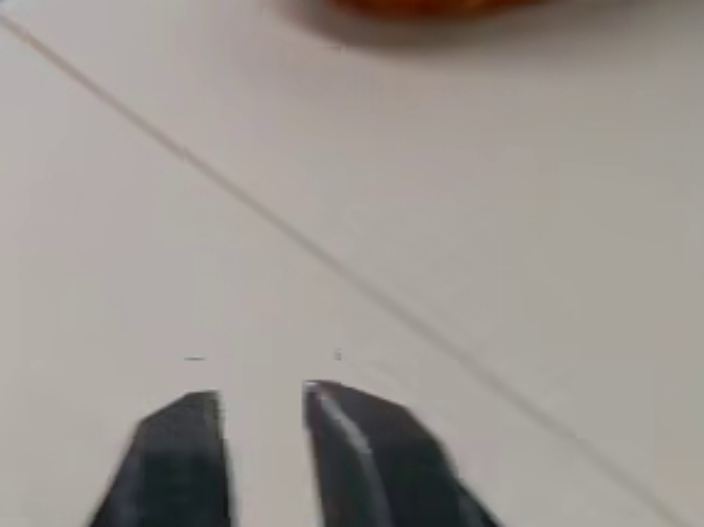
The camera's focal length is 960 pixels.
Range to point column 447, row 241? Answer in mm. ~410mm
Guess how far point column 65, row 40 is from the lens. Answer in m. ~0.638m
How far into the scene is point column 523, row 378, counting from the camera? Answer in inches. ~13.6in
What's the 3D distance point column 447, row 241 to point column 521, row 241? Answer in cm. ~2.9cm
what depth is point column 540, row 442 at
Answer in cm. ~32.4cm
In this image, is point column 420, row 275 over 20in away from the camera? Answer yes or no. no
